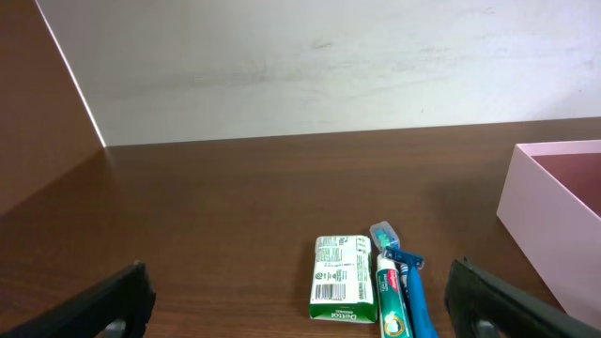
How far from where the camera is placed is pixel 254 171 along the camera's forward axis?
1.703ft

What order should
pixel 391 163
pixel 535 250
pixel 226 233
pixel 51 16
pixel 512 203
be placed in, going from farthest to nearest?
1. pixel 51 16
2. pixel 391 163
3. pixel 226 233
4. pixel 512 203
5. pixel 535 250

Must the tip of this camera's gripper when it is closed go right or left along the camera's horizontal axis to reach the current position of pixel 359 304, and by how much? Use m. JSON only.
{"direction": "right", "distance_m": 0.048}

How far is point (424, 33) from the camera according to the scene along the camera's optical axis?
1.688 ft

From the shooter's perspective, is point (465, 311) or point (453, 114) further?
point (453, 114)

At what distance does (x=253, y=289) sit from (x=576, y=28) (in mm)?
631

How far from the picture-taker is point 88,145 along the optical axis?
0.652 m

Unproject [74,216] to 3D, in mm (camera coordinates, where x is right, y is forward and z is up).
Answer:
(-344, 458, -71)

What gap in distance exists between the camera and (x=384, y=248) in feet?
1.035

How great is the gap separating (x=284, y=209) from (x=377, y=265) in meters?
0.164

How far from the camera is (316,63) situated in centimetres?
55.8

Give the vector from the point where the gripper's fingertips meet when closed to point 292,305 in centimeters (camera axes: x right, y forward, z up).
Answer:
(-0.7, 19.0, -9.4)

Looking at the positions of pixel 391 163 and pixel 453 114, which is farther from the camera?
pixel 453 114

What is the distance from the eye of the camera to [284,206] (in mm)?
424

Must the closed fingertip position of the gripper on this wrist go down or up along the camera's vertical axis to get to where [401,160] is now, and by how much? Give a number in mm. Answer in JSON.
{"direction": "up", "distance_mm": 49}

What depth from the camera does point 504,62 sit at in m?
0.524

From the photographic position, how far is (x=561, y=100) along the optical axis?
548 mm

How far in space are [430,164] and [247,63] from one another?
1.217 ft

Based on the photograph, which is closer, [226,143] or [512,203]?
[512,203]

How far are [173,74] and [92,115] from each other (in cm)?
22.4

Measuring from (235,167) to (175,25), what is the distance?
28.2cm

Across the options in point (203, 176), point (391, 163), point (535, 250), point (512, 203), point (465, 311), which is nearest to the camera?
point (465, 311)

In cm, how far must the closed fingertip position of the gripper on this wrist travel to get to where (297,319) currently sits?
20.4

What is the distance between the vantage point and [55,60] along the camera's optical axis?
1.923 ft

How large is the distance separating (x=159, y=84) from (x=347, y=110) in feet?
1.247

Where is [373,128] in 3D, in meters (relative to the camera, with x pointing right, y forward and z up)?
(0.144, 0.610, 0.083)

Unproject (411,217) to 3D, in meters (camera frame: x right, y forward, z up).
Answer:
(0.136, 0.376, -0.059)
